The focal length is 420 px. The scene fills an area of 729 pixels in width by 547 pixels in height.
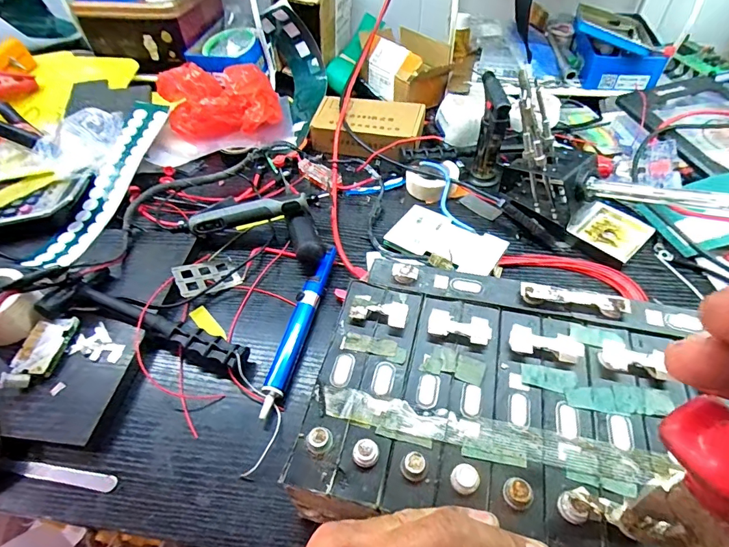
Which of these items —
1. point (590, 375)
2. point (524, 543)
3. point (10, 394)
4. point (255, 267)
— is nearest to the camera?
point (524, 543)

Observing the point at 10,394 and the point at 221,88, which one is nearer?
the point at 10,394

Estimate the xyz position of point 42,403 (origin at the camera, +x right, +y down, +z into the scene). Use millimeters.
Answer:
(-273, 111, 356)

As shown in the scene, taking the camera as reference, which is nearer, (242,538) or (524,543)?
(524,543)

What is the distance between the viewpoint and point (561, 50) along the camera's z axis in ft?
2.095

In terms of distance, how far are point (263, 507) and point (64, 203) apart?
1.366ft

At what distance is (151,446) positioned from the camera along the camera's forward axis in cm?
34.5

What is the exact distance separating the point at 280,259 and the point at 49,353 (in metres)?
0.231

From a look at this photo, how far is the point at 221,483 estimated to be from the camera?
32.7cm

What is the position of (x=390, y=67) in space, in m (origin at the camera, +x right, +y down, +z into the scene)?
(0.040, -0.315, 0.641)

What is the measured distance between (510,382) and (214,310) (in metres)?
0.310

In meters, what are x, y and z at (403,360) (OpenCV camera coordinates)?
(0.026, 0.058, 0.279)

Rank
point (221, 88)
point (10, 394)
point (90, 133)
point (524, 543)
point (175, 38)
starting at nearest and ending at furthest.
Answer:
1. point (524, 543)
2. point (10, 394)
3. point (90, 133)
4. point (221, 88)
5. point (175, 38)

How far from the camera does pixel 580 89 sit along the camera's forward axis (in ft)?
2.086

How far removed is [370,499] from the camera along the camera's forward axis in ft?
0.741

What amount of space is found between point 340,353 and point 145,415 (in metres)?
0.201

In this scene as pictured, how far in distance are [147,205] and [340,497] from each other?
0.428 metres

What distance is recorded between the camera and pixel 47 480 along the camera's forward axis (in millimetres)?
332

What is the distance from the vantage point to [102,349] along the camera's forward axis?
390 mm

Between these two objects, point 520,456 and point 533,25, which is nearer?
point 520,456

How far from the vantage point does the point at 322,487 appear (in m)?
0.228

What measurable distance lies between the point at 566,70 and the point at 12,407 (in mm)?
771

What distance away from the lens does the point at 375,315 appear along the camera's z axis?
0.987 ft
